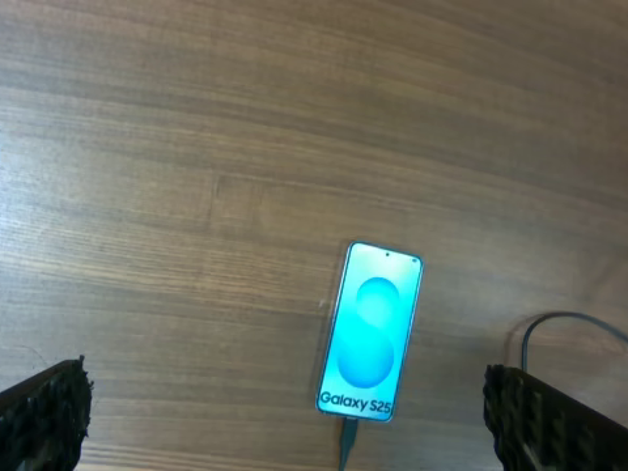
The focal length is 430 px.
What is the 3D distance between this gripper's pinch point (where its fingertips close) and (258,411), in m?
0.277

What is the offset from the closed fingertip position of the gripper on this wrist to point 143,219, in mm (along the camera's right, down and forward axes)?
(-130, -47, 235)

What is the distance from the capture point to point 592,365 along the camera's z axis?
437 millimetres

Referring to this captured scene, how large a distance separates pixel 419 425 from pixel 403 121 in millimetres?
277

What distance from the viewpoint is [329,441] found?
1.181ft

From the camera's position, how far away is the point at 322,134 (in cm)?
37.4

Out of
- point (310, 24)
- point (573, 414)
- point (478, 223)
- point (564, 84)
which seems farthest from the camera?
point (564, 84)

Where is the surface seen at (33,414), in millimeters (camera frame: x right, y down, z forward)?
(-51, 33, 74)

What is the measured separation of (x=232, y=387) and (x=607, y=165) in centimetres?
43.9

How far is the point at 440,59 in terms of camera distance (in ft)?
1.341

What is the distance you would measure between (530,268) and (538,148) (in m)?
0.121

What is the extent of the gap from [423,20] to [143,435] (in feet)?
1.439

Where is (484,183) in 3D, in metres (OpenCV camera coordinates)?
(0.164, -0.050, 0.414)

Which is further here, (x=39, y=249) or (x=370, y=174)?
(x=370, y=174)

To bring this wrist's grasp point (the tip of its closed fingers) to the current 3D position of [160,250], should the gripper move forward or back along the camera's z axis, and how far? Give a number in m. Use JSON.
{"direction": "forward", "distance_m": 0.237}

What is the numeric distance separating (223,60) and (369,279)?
223 mm

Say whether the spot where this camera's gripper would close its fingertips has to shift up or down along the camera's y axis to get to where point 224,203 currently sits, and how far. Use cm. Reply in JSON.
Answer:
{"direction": "up", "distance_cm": 6.0}

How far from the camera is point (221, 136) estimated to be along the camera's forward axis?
13.77 inches

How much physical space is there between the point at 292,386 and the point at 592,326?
31.4 cm

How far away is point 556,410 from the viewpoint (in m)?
0.076

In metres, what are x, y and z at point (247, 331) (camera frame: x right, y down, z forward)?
(-0.055, 0.079, 0.347)

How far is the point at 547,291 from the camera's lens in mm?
427

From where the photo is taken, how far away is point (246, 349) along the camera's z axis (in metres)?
0.346

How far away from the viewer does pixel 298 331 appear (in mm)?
358

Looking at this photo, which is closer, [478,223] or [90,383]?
[90,383]

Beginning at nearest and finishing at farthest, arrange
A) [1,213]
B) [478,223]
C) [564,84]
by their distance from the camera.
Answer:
1. [1,213]
2. [478,223]
3. [564,84]

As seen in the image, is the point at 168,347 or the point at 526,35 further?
the point at 526,35
